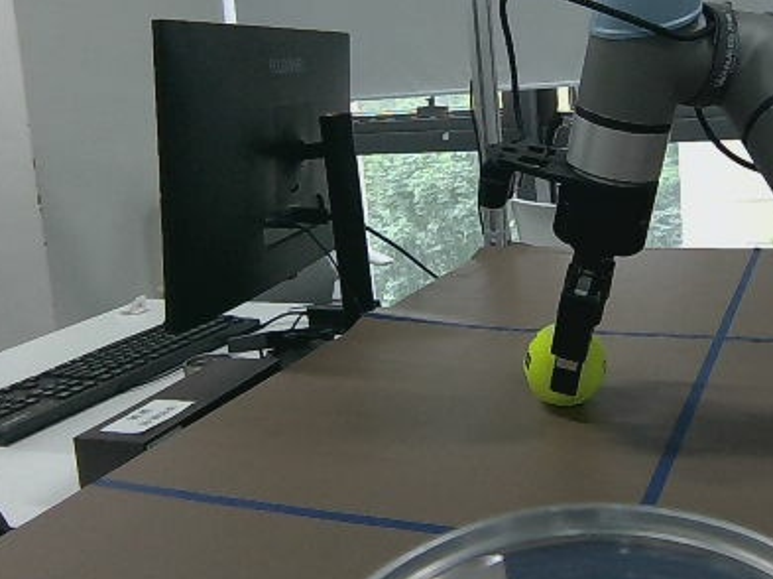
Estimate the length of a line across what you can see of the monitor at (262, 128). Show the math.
Actual size ~ 31.2 cm
Endpoints: (258, 26), (269, 288)
Size in the image = sqrt((269 - 258)**2 + (288 - 26)**2) = 262 px
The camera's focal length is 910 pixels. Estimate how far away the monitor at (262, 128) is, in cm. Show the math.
Distance from the camera = focal length * actual size / size in the image = 910 * 31.2 / 262 = 108.4 cm
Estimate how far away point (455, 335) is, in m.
0.952
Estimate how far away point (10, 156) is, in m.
2.052
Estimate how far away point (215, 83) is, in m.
0.984
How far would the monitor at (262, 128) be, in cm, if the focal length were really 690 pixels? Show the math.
Distance from the camera = focal length * actual size / size in the image = 690 * 31.2 / 262 = 82.2 cm
